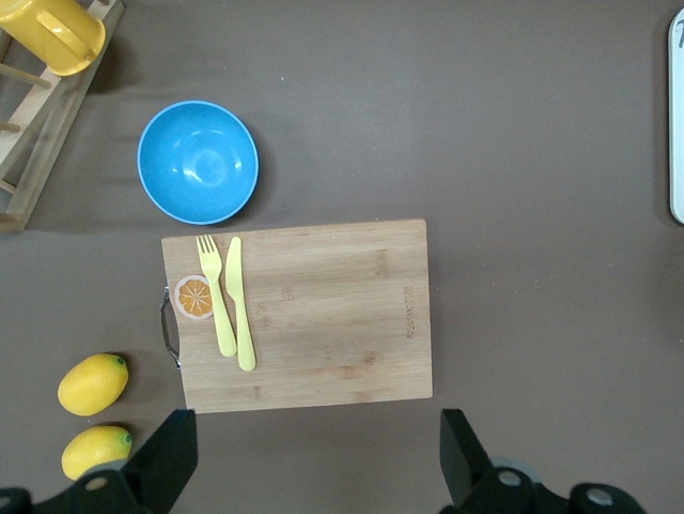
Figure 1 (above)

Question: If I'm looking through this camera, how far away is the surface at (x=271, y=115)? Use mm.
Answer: 504mm

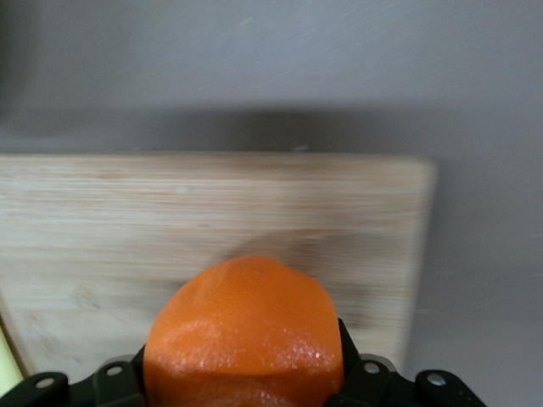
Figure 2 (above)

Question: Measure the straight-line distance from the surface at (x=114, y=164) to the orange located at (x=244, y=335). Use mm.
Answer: 103mm

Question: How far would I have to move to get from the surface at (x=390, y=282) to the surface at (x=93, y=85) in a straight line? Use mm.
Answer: 176mm

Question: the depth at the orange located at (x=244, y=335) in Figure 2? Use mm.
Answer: 103mm

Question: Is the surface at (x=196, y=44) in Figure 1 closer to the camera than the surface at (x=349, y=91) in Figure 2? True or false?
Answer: False

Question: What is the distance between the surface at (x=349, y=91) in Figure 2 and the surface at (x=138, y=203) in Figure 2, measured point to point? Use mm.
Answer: 113mm

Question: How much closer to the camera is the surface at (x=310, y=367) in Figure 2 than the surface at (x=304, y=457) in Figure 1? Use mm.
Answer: 474mm

